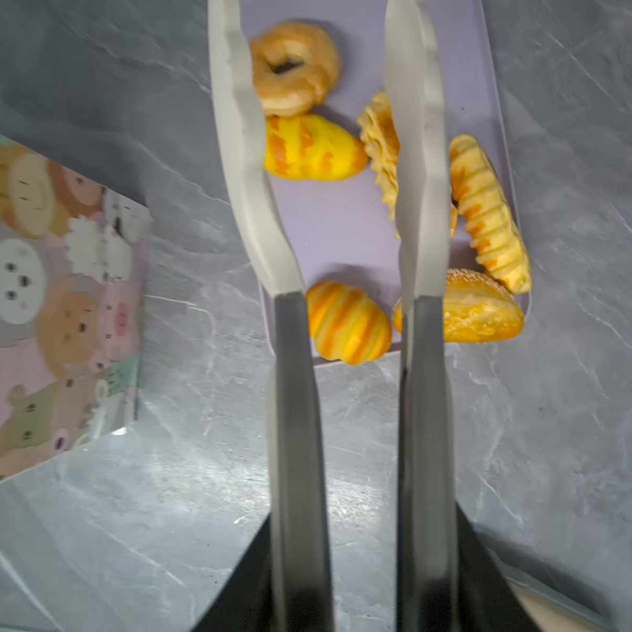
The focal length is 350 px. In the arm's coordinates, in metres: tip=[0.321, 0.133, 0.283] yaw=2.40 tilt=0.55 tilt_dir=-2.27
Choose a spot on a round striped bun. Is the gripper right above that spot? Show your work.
Round striped bun: pixel (348, 323)
Going straight down, the gripper lands at: (366, 379)
Gap right in the image ≈ -0.015 m
Gap up in the image ≈ 0.052 m
Image right, in the arm's axes = (cos(yaw), sin(yaw)) = (cos(2.40), sin(2.40)) = (-0.737, 0.675)
Image up, in the arm's axes = (-sin(yaw), cos(yaw)) = (-0.675, -0.737)
Move = gap right * image right + gap up * image up = -0.015 * (-0.737, 0.675) + 0.052 * (-0.675, -0.737) = (-0.024, -0.048) m
New position = tip + move = (0.321, 0.133) + (-0.024, -0.048) = (0.297, 0.085) m
Length of the move = sqrt((-0.024)^2 + (-0.048)^2) = 0.054 m
Lined up (within 0.02 m)? 0.054 >= 0.02, so no
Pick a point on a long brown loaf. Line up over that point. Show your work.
Long brown loaf: pixel (479, 196)
Going straight down, the gripper lands at: (366, 379)
Gap right in the image ≈ 0.098 m
Gap up in the image ≈ 0.155 m
Image right, in the arm's axes = (cos(yaw), sin(yaw)) = (cos(2.40), sin(2.40)) = (-0.737, 0.675)
Image up, in the arm's axes = (-sin(yaw), cos(yaw)) = (-0.675, -0.737)
Move = gap right * image right + gap up * image up = 0.098 * (-0.737, 0.675) + 0.155 * (-0.675, -0.737) = (-0.177, -0.048) m
New position = tip + move = (0.321, 0.133) + (-0.177, -0.048) = (0.144, 0.085) m
Length of the move = sqrt((-0.177)^2 + (-0.048)^2) = 0.183 m
Lined up before moving (within 0.02 m)? 0.183 >= 0.02, so no
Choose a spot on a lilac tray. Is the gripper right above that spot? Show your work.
Lilac tray: pixel (335, 216)
Going straight down, the gripper lands at: (366, 379)
Gap right in the image ≈ -0.032 m
Gap up in the image ≈ 0.158 m
Image right, in the arm's axes = (cos(yaw), sin(yaw)) = (cos(2.40), sin(2.40)) = (-0.737, 0.675)
Image up, in the arm's axes = (-sin(yaw), cos(yaw)) = (-0.675, -0.737)
Move = gap right * image right + gap up * image up = -0.032 * (-0.737, 0.675) + 0.158 * (-0.675, -0.737) = (-0.083, -0.138) m
New position = tip + move = (0.321, 0.133) + (-0.083, -0.138) = (0.238, -0.005) m
Length of the move = sqrt((-0.083)^2 + (-0.138)^2) = 0.161 m
Lined up (within 0.02 m)? 0.161 >= 0.02, so no
